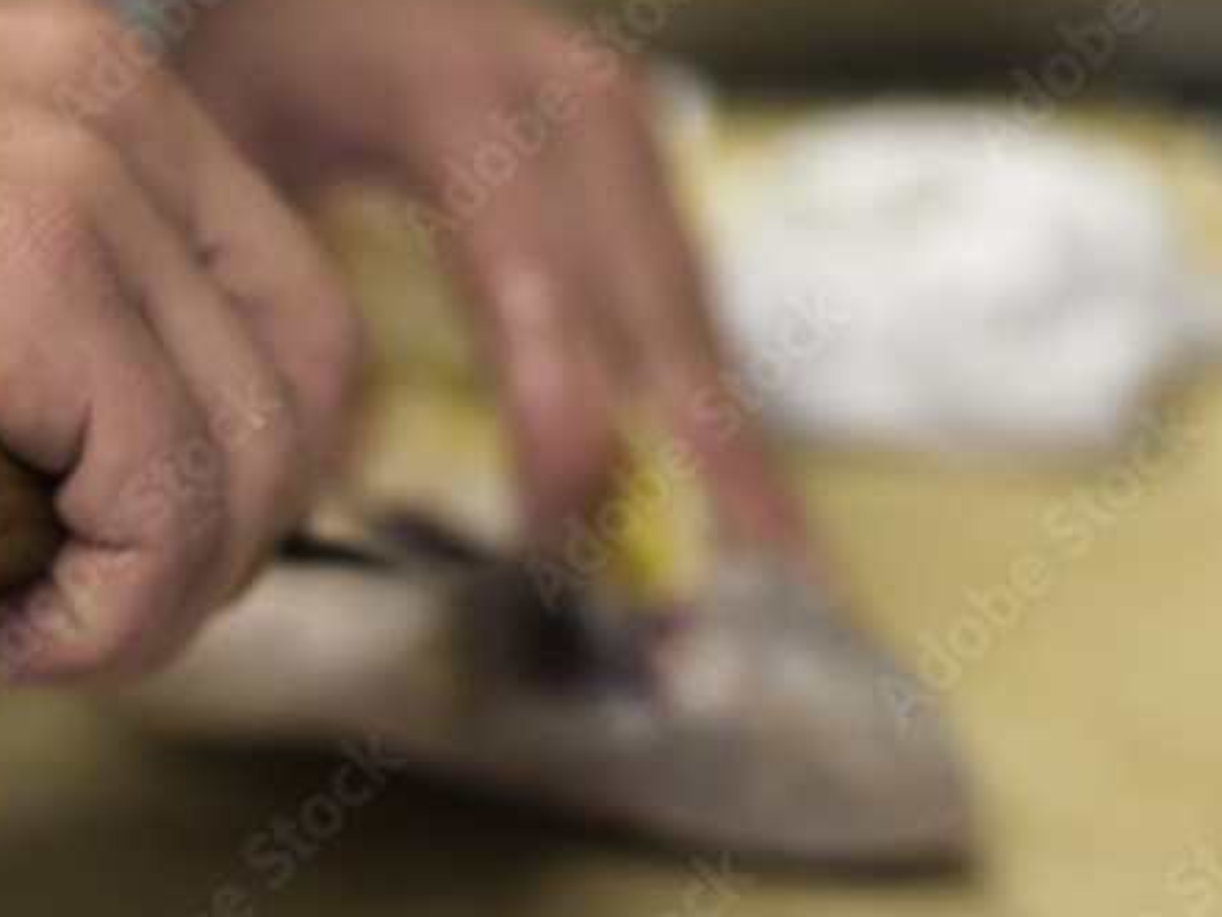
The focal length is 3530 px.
Of the fish and the crumpled white towel at (x=962, y=286), which lies nearer to the camera? Tell me briefly.
Answer: The fish is nearer.
